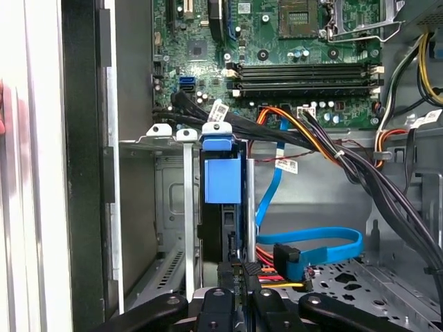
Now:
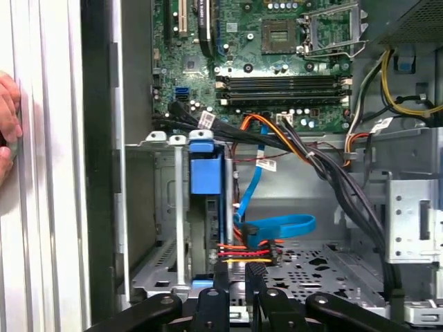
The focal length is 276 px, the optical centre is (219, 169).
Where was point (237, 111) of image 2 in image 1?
[251, 103]
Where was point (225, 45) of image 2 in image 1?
[238, 28]
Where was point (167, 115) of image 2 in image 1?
[170, 108]
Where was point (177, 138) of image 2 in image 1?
[186, 133]
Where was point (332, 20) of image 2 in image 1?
[359, 0]
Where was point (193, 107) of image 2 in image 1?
[200, 99]
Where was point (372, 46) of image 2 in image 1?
[406, 29]
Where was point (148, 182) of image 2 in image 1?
[148, 185]
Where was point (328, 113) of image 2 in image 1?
[354, 106]
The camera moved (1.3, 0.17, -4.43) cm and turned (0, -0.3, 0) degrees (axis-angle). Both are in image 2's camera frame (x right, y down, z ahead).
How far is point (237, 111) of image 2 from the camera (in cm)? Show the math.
In image 1: (251, 103)
Lens distortion: small
Without the rotation = (251, 103) rotated by (0, 0.3, 0) degrees = (252, 103)
Disparity in x = 252 - 237 = 15 px
Pixels from centre = 252 - 219 = 33 px
Depth = (focal length * move right - pixels from centre * move ahead) / disparity = (276 * 1.3 - 33 * (-4.43)) / 15 = (358.8 - (-146.19)) / 15 = 504.99 / 15 = 33.7 cm
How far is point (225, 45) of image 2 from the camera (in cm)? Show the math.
In image 1: (238, 28)
Lens distortion: small
Without the rotation = (238, 28) rotated by (0, 0.3, 0) degrees = (239, 28)
Disparity in y = 28 - 45 = -17 px
Pixels from centre = 28 - 169 = -141 px
Depth = (focal length * move down - pixels from centre * move ahead) / disparity = (276 * 0.17 - (-141) * (-4.43)) / (-17) = (46.92 - 624.63) / (-17) = -577.71 / (-17) = 34.0 cm
